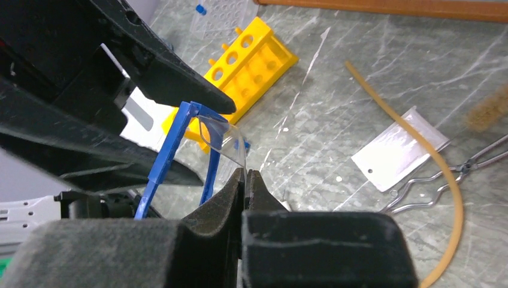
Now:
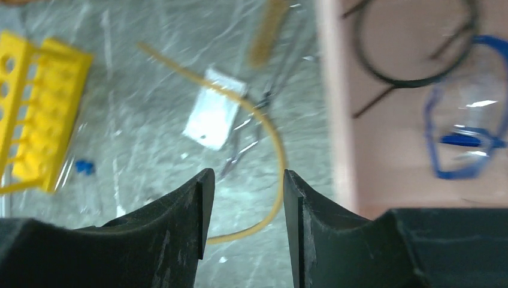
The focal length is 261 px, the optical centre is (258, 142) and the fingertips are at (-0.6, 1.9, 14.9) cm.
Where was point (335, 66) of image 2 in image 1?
out of view
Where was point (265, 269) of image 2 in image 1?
out of view
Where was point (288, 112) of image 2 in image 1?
[490, 192]
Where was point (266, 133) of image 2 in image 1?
[446, 200]
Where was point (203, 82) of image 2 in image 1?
[398, 120]
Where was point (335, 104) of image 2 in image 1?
out of view
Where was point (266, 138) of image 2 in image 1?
[444, 206]
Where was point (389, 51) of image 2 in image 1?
out of view
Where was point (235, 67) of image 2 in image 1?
[443, 119]
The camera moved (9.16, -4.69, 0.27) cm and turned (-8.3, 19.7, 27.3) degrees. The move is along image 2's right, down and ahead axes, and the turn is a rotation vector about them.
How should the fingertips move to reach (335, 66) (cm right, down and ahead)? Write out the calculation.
Match in image 1: out of view, so can't triangulate
Depth ≈ 17.9 cm
Right of the camera = (x - centre x) · depth / focal length = (335 - 258) · 17.9 / 261 = 5.3 cm
Down from the camera = (y - centre y) · depth / focal length = (66 - 142) · 17.9 / 261 = -5.2 cm
From the fingertips = (right, down, depth) - fingertips = (5.3, -5.2, 17.9) - (-0.6, 1.9, 14.9) = (5.9, -7.1, 3.0) cm
Between the fingers? no
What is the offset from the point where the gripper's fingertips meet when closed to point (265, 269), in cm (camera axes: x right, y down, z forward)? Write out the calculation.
Match in image 1: out of view, so can't triangulate
Depth ≈ 36.1 cm
Right of the camera = (x - centre x) · depth / focal length = (265 - 258) · 36.1 / 261 = 1.0 cm
Down from the camera = (y - centre y) · depth / focal length = (269 - 142) · 36.1 / 261 = 17.6 cm
From the fingertips = (right, down, depth) - fingertips = (1.0, 17.6, 36.1) - (-0.6, 1.9, 14.9) = (1.6, 15.7, 21.2) cm
Between the fingers? no
